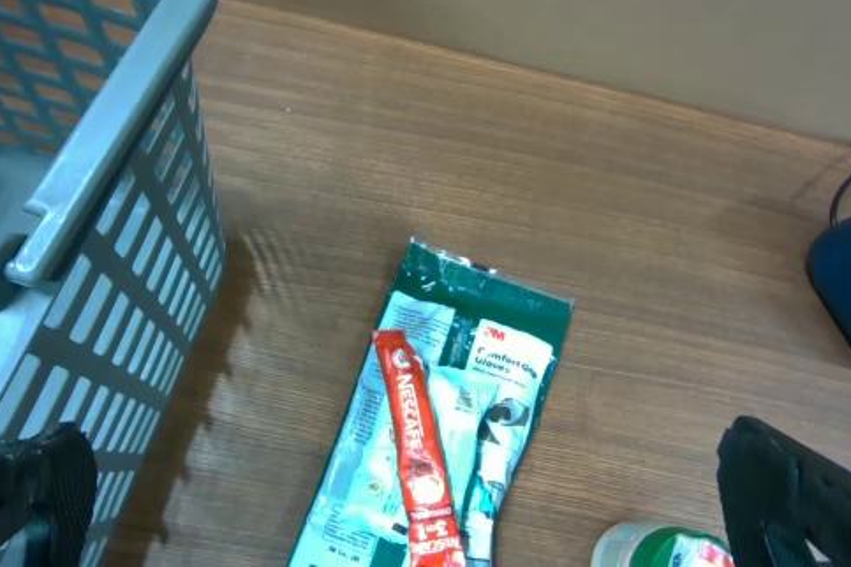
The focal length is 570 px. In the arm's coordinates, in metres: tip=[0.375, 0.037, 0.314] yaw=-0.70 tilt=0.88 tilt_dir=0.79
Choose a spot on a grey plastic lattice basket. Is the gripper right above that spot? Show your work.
Grey plastic lattice basket: pixel (41, 233)
Spot straight below the gripper: (372, 490)
Gap right in the image ~ -0.101 m
Gap up in the image ~ 0.059 m
Image right, in the arm's axes = (cos(yaw), sin(yaw)) = (cos(-0.70), sin(-0.70)) = (0.765, -0.644)
Image up, in the arm's axes = (-sin(yaw), cos(yaw)) = (0.644, 0.765)
Move = gap right * image right + gap up * image up = -0.101 * (0.765, -0.644) + 0.059 * (0.644, 0.765) = (-0.039, 0.110) m
Goal = tip + move = (0.375, 0.037) + (-0.039, 0.110) = (0.336, 0.147) m
Length of the move = sqrt((-0.039)**2 + 0.110**2) = 0.117 m
Lined up (within 0.02 m)? 0.117 >= 0.02, so no
